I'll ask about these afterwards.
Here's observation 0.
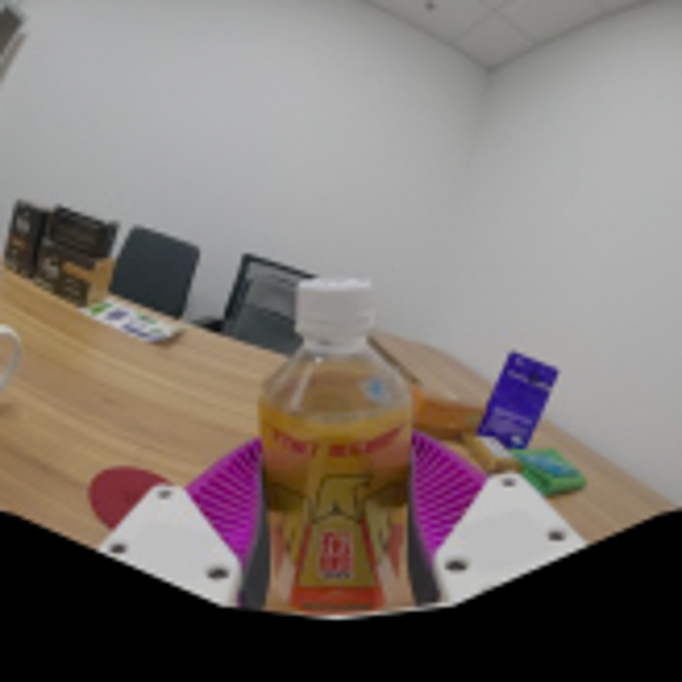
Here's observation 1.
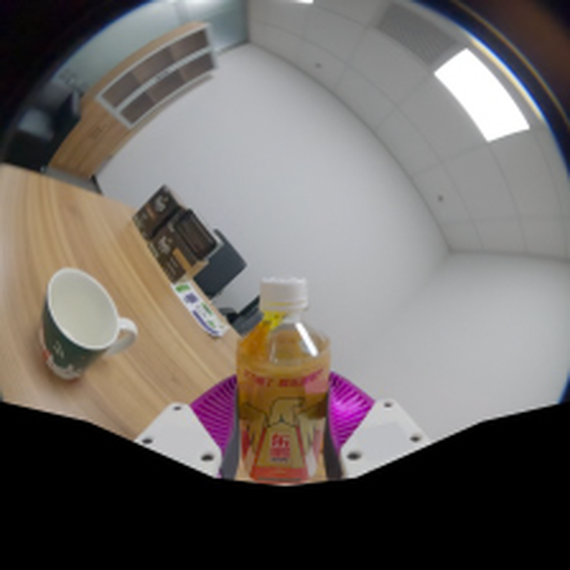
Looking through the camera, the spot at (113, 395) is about 0.17 metres away.
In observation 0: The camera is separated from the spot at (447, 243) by 2.10 metres.
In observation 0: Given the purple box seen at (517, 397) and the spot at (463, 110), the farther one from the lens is the spot at (463, 110).
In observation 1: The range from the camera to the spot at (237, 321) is 1.34 metres.
